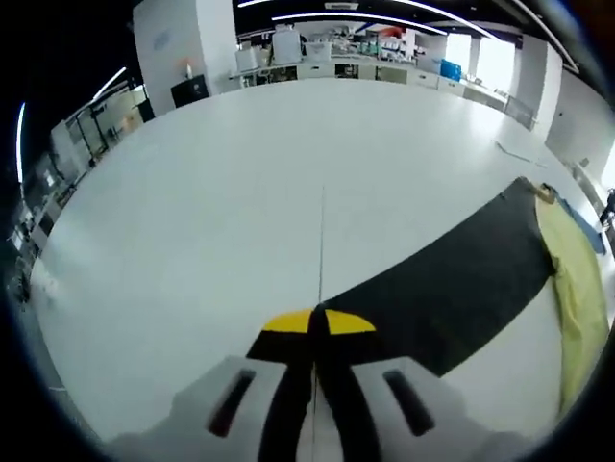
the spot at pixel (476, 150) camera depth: 29.3 centimetres
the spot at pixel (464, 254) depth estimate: 15.5 centimetres
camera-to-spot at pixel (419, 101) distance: 49.9 centimetres
